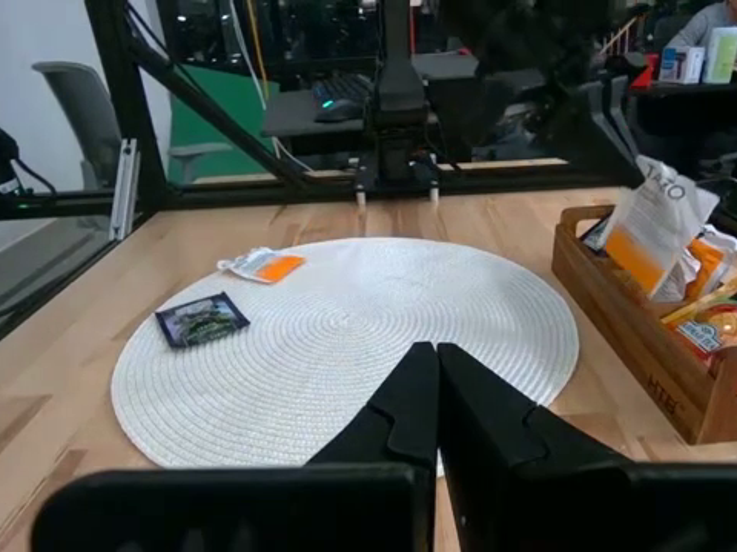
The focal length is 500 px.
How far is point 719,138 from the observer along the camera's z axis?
249.8 cm

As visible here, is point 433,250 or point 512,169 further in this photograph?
point 512,169

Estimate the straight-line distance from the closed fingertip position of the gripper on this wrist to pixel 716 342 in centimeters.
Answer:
26.6

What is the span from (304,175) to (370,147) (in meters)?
0.11

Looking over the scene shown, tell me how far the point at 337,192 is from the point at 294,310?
0.33 metres

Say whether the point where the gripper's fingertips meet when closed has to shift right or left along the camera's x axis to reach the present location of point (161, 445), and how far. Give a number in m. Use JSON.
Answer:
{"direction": "left", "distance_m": 0.146}

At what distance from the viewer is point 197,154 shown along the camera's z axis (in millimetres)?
2379

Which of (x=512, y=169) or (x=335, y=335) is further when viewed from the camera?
(x=512, y=169)

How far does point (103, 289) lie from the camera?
53.0 centimetres

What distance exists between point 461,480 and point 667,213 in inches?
12.87

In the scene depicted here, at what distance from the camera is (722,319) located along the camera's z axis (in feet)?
0.99

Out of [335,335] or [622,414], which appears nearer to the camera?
[622,414]

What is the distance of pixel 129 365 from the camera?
1.315ft

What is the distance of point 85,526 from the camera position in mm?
36

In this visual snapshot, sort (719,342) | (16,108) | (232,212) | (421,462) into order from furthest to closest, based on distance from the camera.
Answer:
(16,108) → (232,212) → (719,342) → (421,462)

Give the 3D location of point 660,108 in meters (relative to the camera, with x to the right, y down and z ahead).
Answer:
(1.471, -0.846, 2.420)

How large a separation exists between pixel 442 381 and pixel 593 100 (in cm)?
31.7

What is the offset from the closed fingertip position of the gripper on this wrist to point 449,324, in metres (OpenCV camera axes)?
(0.053, 0.022, 0.312)

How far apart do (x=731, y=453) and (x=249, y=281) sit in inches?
16.79

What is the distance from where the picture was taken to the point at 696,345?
29.4 centimetres

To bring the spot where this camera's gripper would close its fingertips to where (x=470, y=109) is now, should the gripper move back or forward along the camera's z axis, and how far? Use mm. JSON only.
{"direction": "forward", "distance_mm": 210}

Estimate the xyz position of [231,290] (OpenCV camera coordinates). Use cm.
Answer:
(-13.8, 1.5, 50.7)

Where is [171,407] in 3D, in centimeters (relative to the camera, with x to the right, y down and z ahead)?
(-13.7, 9.2, 35.1)

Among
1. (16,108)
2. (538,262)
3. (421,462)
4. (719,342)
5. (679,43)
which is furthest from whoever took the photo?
(16,108)

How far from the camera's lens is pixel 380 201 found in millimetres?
732

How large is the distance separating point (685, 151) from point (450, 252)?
2.61 m

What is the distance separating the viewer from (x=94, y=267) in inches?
23.07
